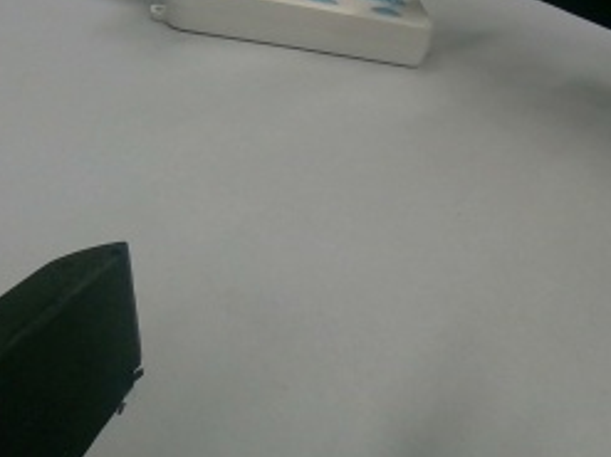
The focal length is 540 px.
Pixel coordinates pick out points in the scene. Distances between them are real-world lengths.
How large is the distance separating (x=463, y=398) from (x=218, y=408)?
78mm

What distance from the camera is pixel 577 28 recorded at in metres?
0.48

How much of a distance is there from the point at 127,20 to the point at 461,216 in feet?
0.75

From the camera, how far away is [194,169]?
235 millimetres

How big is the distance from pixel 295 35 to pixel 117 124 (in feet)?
0.44

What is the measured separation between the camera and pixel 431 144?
0.931 ft

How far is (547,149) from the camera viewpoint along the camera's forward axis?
30.4 centimetres

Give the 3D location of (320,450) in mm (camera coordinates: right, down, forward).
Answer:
(4, 64, 154)

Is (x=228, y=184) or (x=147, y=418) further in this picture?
(x=228, y=184)

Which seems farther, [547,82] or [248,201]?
[547,82]

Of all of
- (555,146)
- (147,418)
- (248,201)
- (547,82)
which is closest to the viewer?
(147,418)

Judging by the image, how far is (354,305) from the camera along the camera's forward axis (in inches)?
7.67

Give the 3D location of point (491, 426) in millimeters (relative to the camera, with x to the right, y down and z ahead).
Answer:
(59, 63, 167)

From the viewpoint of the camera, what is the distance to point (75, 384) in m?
0.08

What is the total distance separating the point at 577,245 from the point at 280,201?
0.460ft

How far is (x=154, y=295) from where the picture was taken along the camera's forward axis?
7.24 inches

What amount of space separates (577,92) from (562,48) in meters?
0.08

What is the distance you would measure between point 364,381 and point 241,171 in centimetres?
11.1

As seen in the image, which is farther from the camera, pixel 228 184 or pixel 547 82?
pixel 547 82

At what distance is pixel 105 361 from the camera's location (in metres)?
0.08

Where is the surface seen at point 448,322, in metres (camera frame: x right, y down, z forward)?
(0.053, 0.035, 0.196)

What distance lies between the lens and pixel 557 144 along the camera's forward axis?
12.25 inches

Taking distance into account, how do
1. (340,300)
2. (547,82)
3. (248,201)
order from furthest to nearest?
1. (547,82)
2. (248,201)
3. (340,300)
